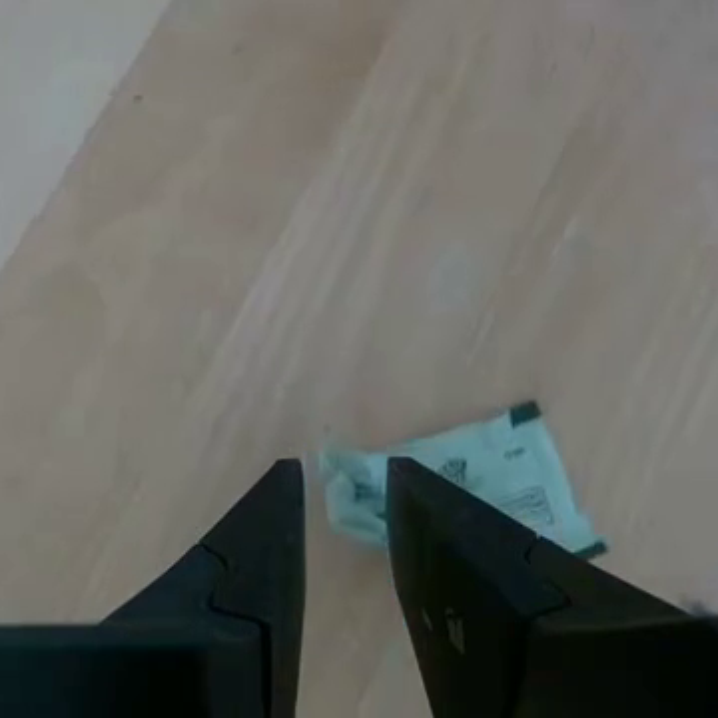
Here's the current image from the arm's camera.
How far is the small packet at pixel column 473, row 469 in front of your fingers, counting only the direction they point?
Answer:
Roughly 1.4 centimeters
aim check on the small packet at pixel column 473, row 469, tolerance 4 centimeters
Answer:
Yes
